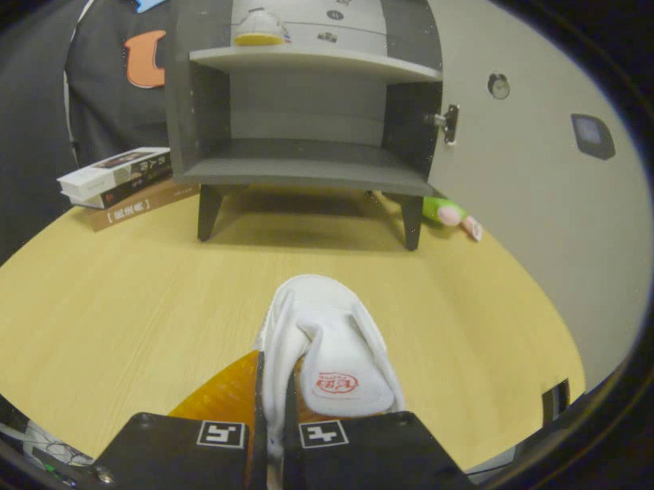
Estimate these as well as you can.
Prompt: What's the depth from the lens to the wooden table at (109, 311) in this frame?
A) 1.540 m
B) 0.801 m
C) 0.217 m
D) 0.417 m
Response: C

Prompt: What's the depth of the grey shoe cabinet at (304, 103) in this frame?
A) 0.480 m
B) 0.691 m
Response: A

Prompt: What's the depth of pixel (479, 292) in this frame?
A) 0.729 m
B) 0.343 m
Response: B

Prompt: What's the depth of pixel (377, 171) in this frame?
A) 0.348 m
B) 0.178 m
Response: A

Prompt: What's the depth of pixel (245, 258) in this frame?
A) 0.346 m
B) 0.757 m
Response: A

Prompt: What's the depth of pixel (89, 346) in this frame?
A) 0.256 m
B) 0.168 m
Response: B

